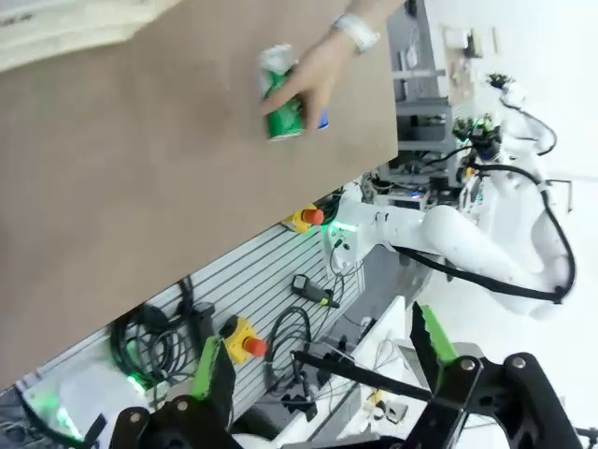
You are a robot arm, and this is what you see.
Tell me the distance from the viewpoint to the spot at (314, 213). About 783 millimetres
What is the distance between the spot at (314, 213) and the spot at (235, 340), measured point to point? About 333 millimetres
Can you tell how far the spot at (235, 340) is from the camera? About 664 millimetres
The spot at (3, 282) or the spot at (243, 348): which one is farther away from the camera? The spot at (243, 348)
I'd like to know the distance between the spot at (3, 282) and the spot at (243, 348). About 504 millimetres
